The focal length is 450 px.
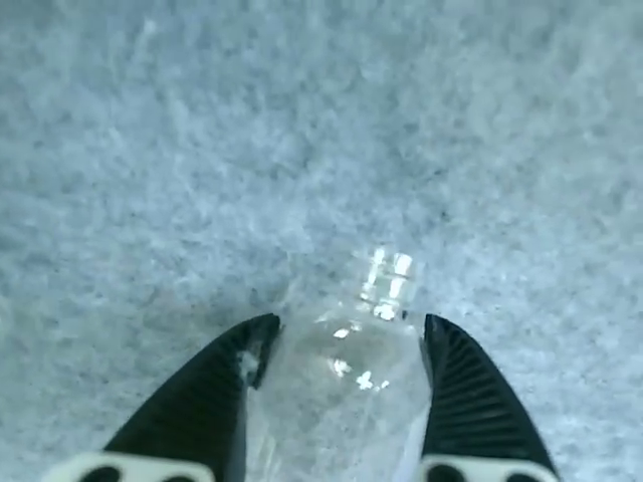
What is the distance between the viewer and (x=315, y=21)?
97 mm

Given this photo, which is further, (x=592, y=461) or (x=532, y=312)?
(x=592, y=461)

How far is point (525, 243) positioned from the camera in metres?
0.12

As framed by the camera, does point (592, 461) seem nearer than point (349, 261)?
No

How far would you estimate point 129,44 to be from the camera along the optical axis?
0.10 meters

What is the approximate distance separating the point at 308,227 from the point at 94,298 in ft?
0.21

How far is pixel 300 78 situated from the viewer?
0.10 m

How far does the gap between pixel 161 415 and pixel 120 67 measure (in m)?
0.07

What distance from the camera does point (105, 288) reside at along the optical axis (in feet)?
0.41

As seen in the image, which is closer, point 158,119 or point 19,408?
point 158,119

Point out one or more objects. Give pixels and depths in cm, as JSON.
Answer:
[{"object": "held bottle", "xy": [387, 276], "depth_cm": 12.2}]

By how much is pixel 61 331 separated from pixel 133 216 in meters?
0.04

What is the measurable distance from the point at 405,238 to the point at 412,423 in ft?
0.20

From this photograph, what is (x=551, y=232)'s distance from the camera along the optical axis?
0.12 metres

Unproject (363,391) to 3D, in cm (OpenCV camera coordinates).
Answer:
(0.9, 4.3, 13.2)

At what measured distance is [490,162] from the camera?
4.31 inches

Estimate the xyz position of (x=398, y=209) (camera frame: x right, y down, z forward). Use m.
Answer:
(0.017, -0.008, 0.114)

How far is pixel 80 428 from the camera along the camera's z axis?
14.2 cm
